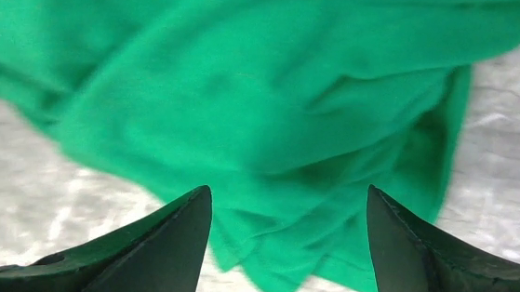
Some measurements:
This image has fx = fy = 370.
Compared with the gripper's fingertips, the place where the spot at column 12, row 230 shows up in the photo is lower.
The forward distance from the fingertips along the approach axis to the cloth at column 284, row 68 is 2.7 cm.
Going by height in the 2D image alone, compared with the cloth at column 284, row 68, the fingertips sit lower.
